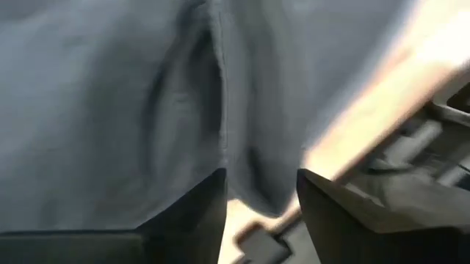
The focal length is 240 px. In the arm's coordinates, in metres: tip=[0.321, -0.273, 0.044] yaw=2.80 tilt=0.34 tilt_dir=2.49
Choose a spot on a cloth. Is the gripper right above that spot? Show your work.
Cloth: at (162, 90)
Where the gripper would land: (244, 156)
Error right in the picture: about -0.036 m
Error up in the picture: about 0.034 m
Picture right, in the arm's axes = (cos(yaw), sin(yaw)) = (cos(2.80), sin(2.80)) = (-0.942, 0.335)
Picture up, in the arm's axes = (-sin(yaw), cos(yaw)) = (-0.335, -0.942)
Move = error right * picture right + error up * picture up = -0.036 * (-0.942, 0.335) + 0.034 * (-0.335, -0.942) = (0.023, -0.044) m
New position = tip + move = (0.321, -0.273) + (0.023, -0.044) = (0.344, -0.317) m
Distance to move = sqrt(0.023^2 + (-0.044)^2) = 0.050 m
Lined up (within 0.02 m)? 0.050 >= 0.02, so no
